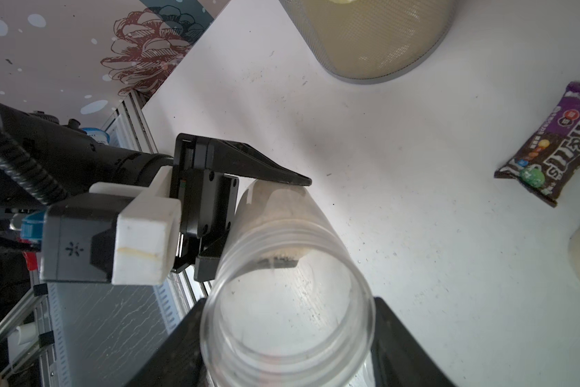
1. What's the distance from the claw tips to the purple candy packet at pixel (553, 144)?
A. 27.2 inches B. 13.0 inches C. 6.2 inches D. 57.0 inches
B.
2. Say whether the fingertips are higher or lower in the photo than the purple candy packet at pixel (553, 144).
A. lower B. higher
A.
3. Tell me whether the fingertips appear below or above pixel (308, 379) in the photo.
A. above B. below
A.
